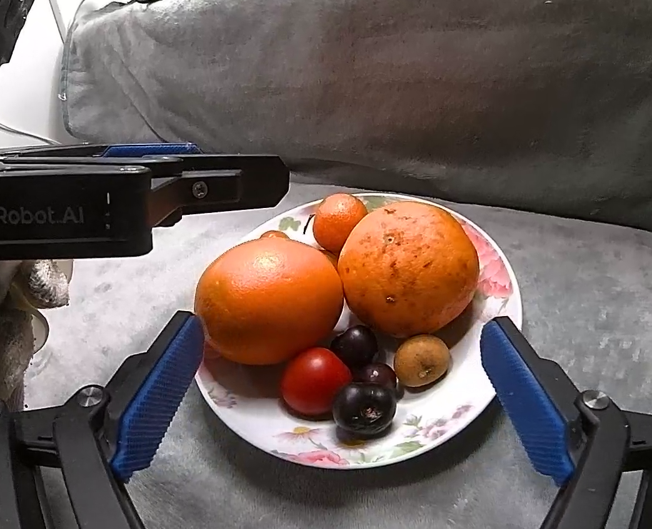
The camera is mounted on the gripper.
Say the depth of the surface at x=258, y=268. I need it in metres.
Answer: 0.176 m
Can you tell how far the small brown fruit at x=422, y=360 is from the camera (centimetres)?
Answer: 17.5 cm
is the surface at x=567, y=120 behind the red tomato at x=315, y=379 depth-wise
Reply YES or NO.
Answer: YES
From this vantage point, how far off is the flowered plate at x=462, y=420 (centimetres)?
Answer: 14.5 cm
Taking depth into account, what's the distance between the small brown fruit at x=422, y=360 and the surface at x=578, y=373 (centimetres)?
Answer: 9.1 cm
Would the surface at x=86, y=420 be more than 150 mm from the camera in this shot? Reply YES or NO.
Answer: NO
